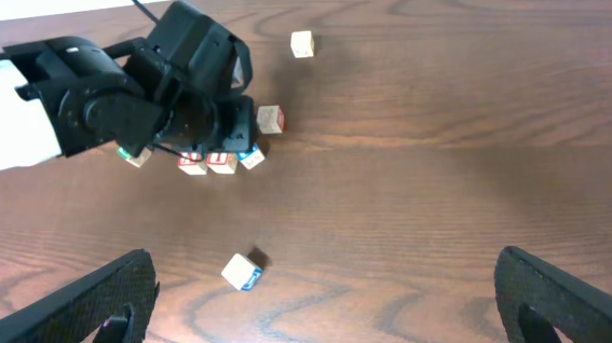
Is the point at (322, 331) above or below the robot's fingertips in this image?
Below.
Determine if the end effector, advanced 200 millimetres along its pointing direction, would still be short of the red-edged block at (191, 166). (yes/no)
Yes.
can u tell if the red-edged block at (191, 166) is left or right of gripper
left
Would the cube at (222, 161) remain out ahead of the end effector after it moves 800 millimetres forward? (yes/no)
No.
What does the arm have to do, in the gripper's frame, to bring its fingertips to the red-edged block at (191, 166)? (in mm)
182 to the left, 157 down, 361 forward
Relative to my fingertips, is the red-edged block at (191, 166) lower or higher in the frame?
Higher.
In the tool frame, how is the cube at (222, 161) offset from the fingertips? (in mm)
134 to the left, 145 down, 354 forward
